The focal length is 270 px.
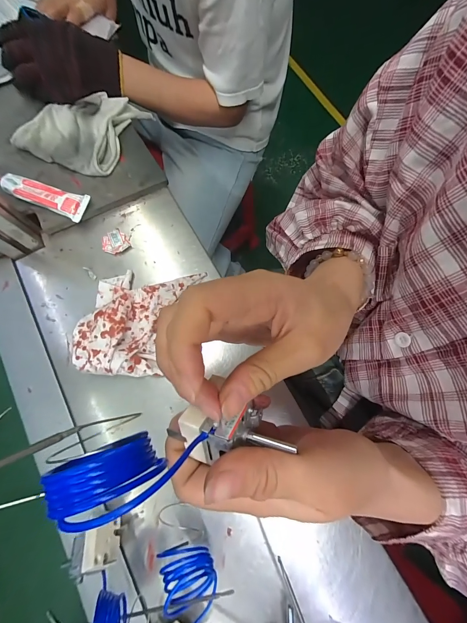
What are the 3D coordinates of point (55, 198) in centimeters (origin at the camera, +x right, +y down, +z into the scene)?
(-22.5, -14.4, 34.0)

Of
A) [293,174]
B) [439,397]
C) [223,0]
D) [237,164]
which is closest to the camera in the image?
[439,397]

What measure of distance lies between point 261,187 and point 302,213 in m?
1.043

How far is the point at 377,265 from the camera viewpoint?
0.762ft

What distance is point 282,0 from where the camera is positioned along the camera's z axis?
1.398ft

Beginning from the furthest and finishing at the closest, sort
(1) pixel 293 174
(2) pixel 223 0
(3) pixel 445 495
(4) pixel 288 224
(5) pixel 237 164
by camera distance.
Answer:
(1) pixel 293 174 > (5) pixel 237 164 > (2) pixel 223 0 > (4) pixel 288 224 > (3) pixel 445 495

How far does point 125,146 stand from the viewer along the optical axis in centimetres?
38.2

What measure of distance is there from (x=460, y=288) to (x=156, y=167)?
1.240 ft

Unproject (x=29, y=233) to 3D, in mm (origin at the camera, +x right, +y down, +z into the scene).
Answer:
(-250, -98, 334)

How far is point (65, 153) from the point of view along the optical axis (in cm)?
36.8

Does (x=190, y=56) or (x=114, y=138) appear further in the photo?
(x=190, y=56)

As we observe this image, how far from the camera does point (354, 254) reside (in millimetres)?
214

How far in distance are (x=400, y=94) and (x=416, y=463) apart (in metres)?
0.281

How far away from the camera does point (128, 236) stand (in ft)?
1.179

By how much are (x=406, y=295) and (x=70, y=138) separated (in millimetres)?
466

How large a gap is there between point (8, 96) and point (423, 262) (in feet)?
1.974

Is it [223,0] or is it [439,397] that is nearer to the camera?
[439,397]

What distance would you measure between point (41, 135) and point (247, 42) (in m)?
0.315

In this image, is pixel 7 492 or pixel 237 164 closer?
pixel 7 492

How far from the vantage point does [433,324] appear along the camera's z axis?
199 mm

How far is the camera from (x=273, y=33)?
44.1cm

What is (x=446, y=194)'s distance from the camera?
0.534 ft

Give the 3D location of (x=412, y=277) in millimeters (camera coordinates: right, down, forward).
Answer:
(135, -26, 197)
